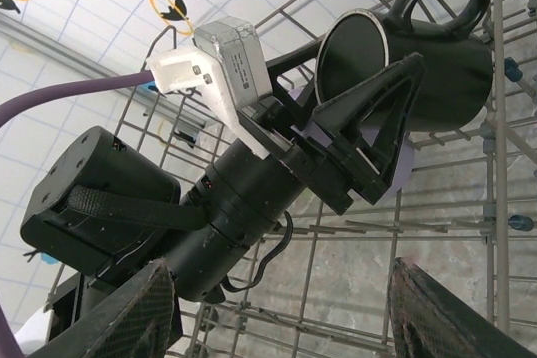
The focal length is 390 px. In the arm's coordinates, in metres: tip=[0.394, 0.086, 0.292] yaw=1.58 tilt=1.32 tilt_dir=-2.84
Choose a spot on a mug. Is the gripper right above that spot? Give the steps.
Mug: pixel (437, 72)
Spot straight below the gripper: below the image
Offset right in the image ≈ 0.020 m
Offset up in the image ≈ 0.158 m
Image right, in the arm's axes = (cos(yaw), sin(yaw)) = (cos(1.58), sin(1.58)) = (-0.009, 1.000)
Image up, in the arm's axes = (-sin(yaw), cos(yaw)) = (-1.000, -0.009)
Move = offset right × image right + offset up × image up = 0.020 × (-0.009, 1.000) + 0.158 × (-1.000, -0.009) = (-0.158, 0.019) m
Goal = tip + move = (0.394, 0.086) + (-0.158, 0.019) = (0.236, 0.105) m
Length of the move = √((-0.158)² + 0.019²) = 0.159 m
Lined up (within 0.02 m)? 0.159 ≥ 0.02, so no
